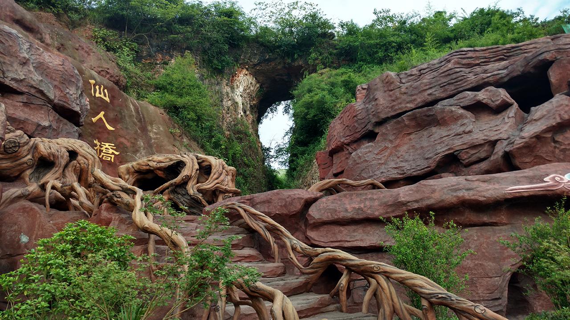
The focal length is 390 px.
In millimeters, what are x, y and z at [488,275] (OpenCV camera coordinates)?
(2281, 1296, 4426)

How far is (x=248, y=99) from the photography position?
1736 centimetres

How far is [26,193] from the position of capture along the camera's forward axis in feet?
16.9

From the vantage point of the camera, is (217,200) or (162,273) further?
(217,200)

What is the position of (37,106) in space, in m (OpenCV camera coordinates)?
(-4.96, -1.08, 7.91)

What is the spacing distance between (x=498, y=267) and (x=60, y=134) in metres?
8.21

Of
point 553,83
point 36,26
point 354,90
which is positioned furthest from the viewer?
point 354,90

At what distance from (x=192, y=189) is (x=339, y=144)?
12.4 ft

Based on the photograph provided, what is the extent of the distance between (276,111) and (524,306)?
55.3 feet

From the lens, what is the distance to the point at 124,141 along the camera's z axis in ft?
34.3

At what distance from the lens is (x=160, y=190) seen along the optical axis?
7230mm

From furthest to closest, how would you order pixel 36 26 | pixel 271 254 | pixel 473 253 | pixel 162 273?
pixel 36 26
pixel 271 254
pixel 473 253
pixel 162 273

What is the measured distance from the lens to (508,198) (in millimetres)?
4730

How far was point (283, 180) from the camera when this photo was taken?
56.4 feet

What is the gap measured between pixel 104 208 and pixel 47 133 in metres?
4.03

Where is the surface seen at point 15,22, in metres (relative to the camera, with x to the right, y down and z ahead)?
(-6.88, -3.52, 10.08)

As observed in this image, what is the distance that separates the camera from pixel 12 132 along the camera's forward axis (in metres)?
5.61

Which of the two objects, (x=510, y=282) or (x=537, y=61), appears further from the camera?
(x=537, y=61)

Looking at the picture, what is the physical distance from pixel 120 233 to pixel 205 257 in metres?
1.75

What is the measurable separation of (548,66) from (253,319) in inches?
254

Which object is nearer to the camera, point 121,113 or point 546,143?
point 546,143

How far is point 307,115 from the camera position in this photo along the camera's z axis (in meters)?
15.0

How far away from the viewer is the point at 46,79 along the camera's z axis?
8.34m
